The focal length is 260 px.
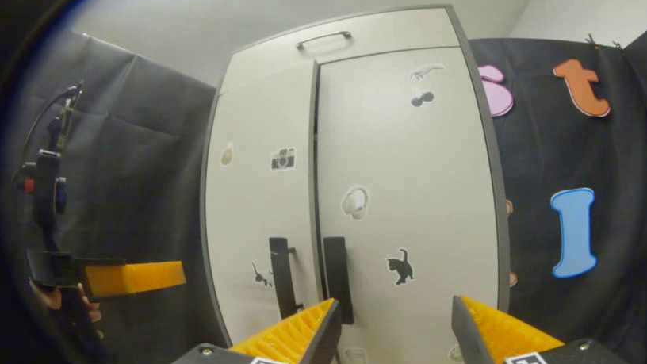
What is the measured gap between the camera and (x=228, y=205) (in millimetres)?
438

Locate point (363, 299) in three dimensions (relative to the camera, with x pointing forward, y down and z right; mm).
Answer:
(331, 193, 49)

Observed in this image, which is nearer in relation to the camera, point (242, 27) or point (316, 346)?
point (316, 346)

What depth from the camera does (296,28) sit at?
52.2cm

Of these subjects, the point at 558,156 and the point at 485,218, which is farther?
the point at 558,156

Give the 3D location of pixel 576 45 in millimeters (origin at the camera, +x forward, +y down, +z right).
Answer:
(450, -628, 858)

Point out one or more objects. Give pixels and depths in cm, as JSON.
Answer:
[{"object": "shoe cabinet", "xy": [360, 221], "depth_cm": 35.4}]

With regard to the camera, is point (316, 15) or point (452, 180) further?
point (316, 15)

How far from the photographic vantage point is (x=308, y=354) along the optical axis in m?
0.090

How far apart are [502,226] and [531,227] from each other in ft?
1.411

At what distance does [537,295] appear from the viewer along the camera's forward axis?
461 mm

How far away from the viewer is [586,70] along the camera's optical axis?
0.418 metres

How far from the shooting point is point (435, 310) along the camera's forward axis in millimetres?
279

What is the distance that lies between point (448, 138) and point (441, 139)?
0.010 metres

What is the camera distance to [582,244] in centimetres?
40.4

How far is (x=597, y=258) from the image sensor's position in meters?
0.364

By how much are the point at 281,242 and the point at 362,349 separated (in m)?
0.230

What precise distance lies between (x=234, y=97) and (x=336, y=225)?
376mm
